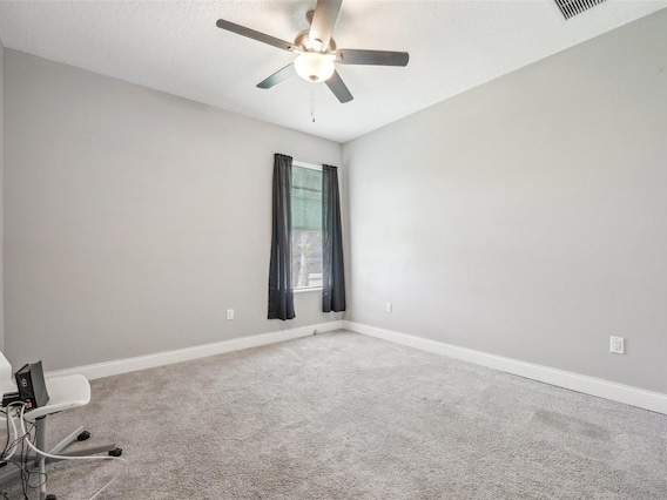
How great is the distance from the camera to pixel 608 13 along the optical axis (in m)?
2.15

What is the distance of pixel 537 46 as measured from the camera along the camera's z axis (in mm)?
2488

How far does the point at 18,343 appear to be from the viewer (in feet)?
8.13

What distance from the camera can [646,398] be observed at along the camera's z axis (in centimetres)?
217

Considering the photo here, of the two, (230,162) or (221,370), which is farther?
(230,162)

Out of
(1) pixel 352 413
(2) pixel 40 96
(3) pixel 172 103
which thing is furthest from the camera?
(3) pixel 172 103

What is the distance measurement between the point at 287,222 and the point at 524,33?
284 cm

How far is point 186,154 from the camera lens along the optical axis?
329 cm

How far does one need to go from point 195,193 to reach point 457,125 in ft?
9.28

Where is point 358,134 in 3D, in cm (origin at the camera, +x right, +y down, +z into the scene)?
(35, -158, 432)

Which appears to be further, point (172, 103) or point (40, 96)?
point (172, 103)

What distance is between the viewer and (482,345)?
3.08 meters

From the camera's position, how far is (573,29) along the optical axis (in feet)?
7.56

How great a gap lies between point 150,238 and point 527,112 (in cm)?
366

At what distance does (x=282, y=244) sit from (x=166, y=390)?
1.91m

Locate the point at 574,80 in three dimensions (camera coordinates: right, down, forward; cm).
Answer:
(191, -134, 249)

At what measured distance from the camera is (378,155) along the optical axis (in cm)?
412

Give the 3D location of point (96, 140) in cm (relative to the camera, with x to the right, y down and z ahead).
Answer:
(-210, -98, 283)

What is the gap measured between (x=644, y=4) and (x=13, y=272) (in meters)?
4.88

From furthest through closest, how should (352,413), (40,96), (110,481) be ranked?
(40,96) > (352,413) > (110,481)

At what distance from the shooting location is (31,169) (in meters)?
2.55

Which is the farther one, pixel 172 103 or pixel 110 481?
pixel 172 103

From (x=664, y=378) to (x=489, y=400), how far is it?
1130 millimetres
